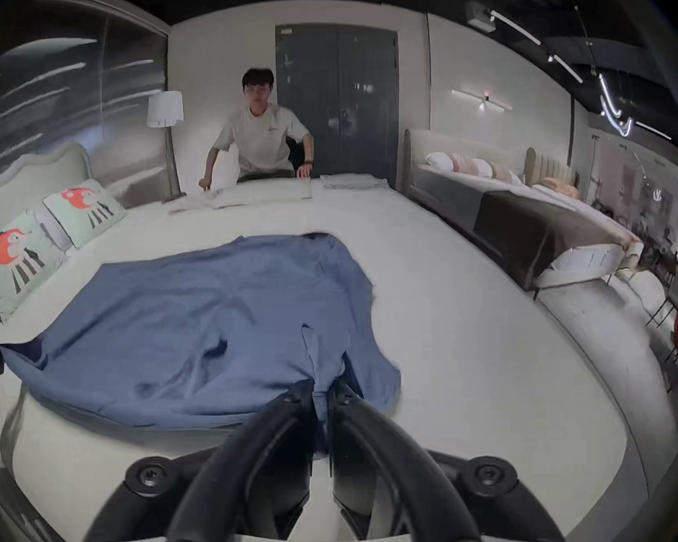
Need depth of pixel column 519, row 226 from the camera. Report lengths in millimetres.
That's 1115 millimetres.
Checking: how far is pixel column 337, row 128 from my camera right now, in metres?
The camera is 2.393 metres from pixel column 337, row 128.
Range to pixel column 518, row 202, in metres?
The depth is 1.177 metres.
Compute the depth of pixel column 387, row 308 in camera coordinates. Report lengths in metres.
Estimated at 0.316 metres.
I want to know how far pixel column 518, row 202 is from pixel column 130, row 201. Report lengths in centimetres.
approx 308.1 centimetres
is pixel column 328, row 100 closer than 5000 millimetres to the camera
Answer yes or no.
yes
